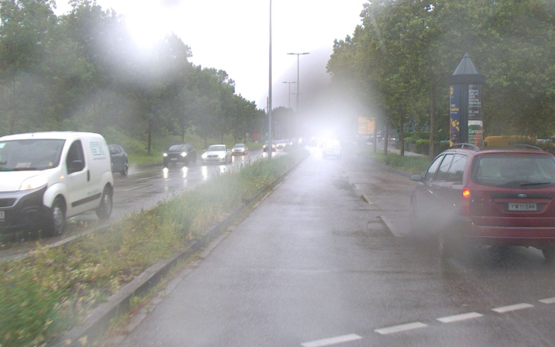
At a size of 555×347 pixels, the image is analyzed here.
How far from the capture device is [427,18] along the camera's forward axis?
113 ft

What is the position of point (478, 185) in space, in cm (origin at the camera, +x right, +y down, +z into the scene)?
(241, 14, 769)

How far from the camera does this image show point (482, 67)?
34.0m

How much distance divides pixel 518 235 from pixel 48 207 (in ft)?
24.2

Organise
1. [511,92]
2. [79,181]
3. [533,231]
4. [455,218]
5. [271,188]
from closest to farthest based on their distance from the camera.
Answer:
[533,231] < [455,218] < [79,181] < [271,188] < [511,92]

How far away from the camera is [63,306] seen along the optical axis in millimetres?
4687

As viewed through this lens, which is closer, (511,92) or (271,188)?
(271,188)

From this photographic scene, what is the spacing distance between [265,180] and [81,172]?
9.14 metres

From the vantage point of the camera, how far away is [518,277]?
7516 mm

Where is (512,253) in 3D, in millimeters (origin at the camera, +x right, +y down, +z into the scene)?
(2757, 900, 7520)

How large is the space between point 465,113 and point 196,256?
22.2 metres

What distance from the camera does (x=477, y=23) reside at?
33606 millimetres

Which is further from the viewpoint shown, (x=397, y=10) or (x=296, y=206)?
(x=397, y=10)

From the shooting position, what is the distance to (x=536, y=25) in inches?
1378

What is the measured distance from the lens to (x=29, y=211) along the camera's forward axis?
35.0ft

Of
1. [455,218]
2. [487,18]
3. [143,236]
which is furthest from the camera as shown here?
[487,18]

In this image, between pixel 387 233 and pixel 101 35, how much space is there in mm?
39911

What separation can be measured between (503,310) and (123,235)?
483cm

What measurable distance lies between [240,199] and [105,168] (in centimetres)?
294

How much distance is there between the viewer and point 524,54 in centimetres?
3261

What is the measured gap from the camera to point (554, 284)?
24.3 feet

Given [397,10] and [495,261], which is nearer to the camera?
[495,261]

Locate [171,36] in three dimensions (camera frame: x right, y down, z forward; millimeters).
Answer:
(-10114, -12485, 62100)
